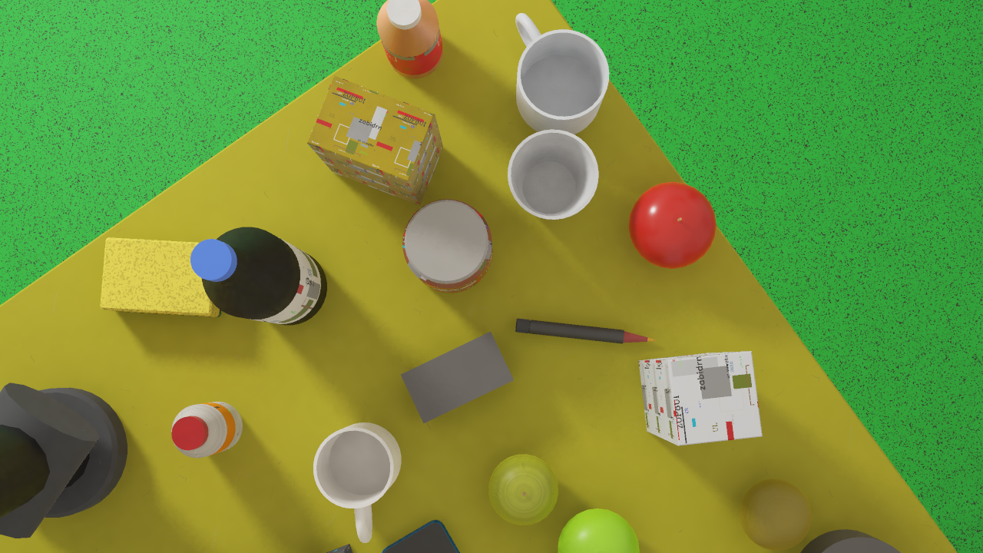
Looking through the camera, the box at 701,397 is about 90.2cm away.
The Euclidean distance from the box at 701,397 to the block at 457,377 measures 25.3cm.
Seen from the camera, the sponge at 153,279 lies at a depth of 106.5cm.
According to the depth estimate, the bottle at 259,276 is 87.8cm from the camera.
